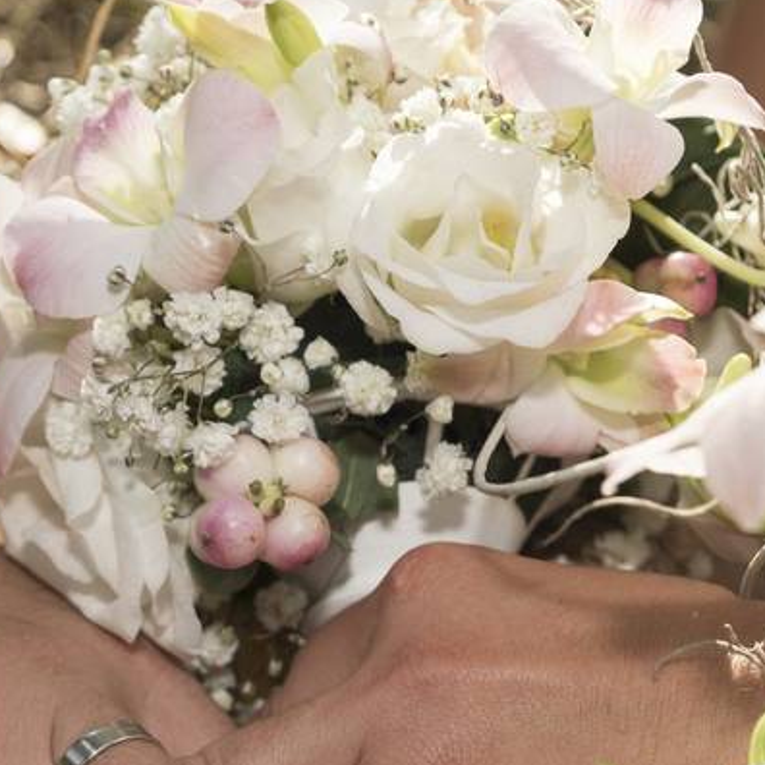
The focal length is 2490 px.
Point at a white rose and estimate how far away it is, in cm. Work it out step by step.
Location: (476, 240)
Opposite edges: (348, 259), (626, 221)
Size in pixels = √((626 − 348)² + (259 − 221)²) = 281 px
Actual size ≈ 4.7 cm
Depth = focal length × actual size ÷ size in pixels = 2490 × 4.7 ÷ 281 = 41.6 cm
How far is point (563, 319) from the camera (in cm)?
41.9
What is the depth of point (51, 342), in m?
0.463
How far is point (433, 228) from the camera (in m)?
0.429
